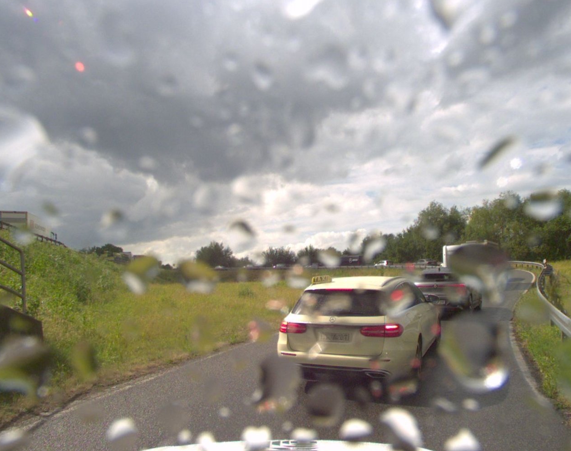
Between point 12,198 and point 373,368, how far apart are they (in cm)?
4643

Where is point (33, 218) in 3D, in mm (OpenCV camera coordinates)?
(-25668, -629, 44490)

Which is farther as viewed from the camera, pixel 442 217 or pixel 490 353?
pixel 442 217

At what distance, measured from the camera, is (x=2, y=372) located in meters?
5.99

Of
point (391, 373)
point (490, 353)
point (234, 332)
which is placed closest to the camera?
point (391, 373)

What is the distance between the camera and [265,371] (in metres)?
5.62

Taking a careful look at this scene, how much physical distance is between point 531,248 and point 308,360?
222 feet

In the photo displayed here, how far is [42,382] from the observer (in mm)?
6266

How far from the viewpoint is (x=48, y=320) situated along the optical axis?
8419 millimetres

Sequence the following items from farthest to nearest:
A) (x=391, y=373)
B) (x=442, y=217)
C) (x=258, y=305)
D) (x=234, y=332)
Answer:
(x=442, y=217) > (x=258, y=305) > (x=234, y=332) > (x=391, y=373)

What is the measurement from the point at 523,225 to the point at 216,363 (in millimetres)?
71065

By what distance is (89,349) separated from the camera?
29.4 feet

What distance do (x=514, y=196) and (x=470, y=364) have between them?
71.3 meters

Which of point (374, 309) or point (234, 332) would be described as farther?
point (234, 332)

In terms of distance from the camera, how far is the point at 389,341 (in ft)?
17.1

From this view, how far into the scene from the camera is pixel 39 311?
26.7ft

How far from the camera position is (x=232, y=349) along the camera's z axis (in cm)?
871

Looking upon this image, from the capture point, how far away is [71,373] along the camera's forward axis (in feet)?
22.5

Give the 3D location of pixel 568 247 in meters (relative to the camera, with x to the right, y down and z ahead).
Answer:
(40.43, 3.38, 64.02)

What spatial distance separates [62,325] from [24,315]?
6.65 feet

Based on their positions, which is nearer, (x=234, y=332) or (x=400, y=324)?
(x=400, y=324)

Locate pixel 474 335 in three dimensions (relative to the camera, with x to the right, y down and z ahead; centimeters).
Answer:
(422, 245, 978)

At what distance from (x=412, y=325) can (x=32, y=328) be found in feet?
21.2
